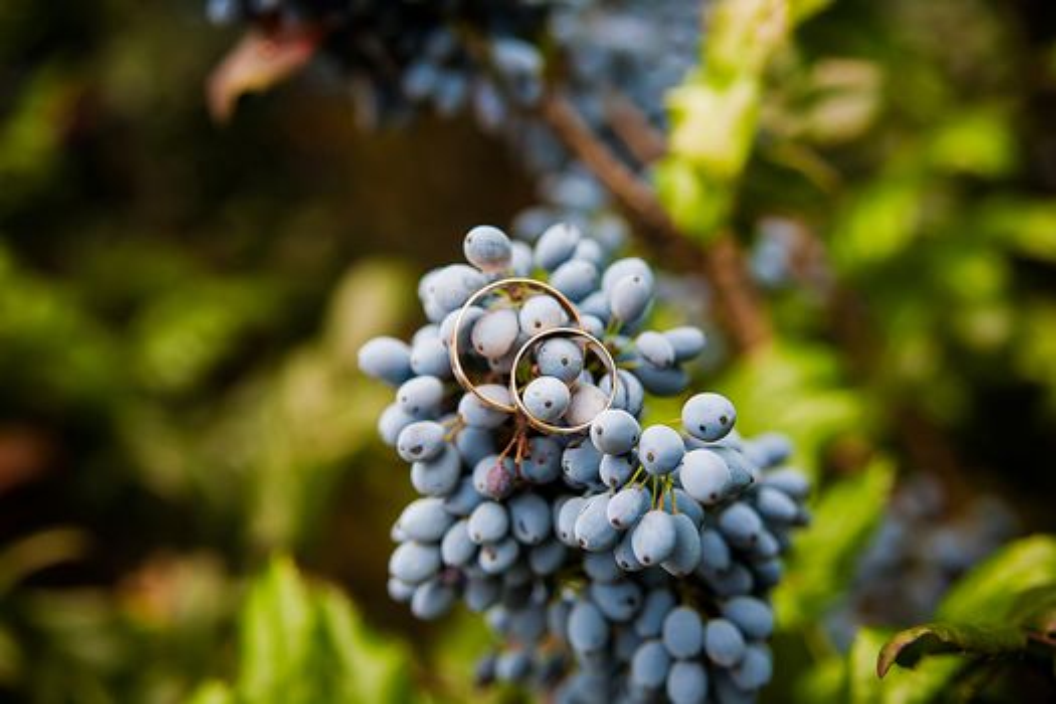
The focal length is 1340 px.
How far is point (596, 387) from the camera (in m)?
0.208
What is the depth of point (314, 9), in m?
0.279
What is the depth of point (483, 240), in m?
0.209
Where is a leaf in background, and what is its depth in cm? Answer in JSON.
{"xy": [831, 544], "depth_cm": 26.9}
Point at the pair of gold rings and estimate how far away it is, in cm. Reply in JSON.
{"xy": [523, 350], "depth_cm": 20.1}
